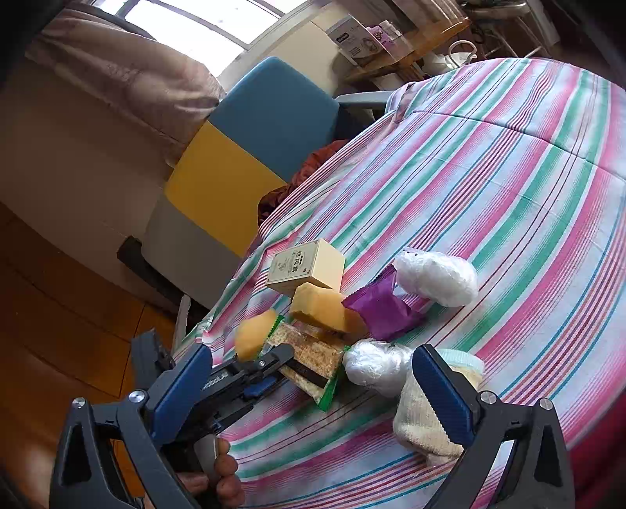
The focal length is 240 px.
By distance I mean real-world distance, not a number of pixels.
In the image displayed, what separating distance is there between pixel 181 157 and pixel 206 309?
77.2 cm

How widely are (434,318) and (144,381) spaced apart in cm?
25.3

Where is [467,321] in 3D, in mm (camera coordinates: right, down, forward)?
(124, 38, 160)

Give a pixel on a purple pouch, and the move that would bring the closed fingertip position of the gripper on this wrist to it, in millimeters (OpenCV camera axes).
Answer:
(384, 313), offset (59, -3, 61)

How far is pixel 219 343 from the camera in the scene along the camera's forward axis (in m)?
0.483

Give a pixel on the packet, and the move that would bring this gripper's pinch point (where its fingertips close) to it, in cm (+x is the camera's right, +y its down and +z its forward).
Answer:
[313,360], offset (0.1, 4.7, 9.2)

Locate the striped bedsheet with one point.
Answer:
[509, 176]

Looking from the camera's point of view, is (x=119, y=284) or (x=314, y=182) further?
(x=119, y=284)

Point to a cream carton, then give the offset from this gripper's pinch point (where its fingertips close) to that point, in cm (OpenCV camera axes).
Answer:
[305, 266], offset (-0.8, -4.4, 14.8)

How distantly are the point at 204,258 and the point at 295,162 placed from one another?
1.898 feet

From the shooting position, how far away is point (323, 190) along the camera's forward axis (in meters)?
0.433

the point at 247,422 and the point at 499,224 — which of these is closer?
the point at 499,224

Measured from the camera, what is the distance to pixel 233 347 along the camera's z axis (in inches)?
16.12

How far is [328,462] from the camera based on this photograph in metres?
0.177

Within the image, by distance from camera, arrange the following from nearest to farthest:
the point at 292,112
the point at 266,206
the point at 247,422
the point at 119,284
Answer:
the point at 247,422 → the point at 266,206 → the point at 292,112 → the point at 119,284

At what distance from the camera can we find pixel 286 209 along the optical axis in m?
0.456

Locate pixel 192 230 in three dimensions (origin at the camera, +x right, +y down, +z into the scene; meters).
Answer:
(-0.517, -0.190, 0.945)

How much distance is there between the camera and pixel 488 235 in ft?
0.570

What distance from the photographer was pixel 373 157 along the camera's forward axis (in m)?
0.372

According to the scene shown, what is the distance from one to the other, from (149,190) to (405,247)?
4.262 ft

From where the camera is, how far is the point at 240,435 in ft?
0.923
